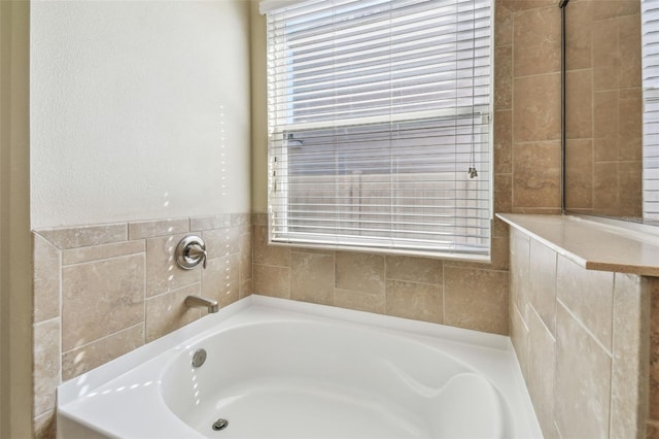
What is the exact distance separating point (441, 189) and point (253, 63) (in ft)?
4.30

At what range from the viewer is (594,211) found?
1.04 meters

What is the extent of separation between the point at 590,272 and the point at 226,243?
1536mm

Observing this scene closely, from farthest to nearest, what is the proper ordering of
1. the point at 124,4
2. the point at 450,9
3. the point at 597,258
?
the point at 450,9
the point at 124,4
the point at 597,258

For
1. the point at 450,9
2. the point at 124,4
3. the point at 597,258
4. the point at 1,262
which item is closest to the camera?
the point at 597,258

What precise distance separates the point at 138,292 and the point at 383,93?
1.42 metres

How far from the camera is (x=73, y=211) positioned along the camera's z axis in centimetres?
102

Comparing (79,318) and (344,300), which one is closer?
(79,318)

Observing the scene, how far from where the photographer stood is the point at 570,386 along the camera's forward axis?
0.60 metres

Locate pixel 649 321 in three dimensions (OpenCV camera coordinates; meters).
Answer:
(0.39, 0.12, 0.38)

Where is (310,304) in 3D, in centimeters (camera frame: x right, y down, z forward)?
(-11, 48, 177)

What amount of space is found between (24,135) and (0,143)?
10cm

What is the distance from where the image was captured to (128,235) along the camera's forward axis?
118 centimetres

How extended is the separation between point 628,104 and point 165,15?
166cm

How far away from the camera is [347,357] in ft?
5.12

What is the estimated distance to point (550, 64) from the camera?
4.24 ft

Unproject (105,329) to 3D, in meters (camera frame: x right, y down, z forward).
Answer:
(-0.80, 0.39, 1.12)

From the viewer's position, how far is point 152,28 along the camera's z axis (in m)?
1.27

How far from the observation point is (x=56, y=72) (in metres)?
0.97

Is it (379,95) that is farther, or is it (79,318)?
(379,95)

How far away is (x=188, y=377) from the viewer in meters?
1.37

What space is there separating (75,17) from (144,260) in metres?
0.86

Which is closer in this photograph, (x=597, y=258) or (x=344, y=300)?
(x=597, y=258)
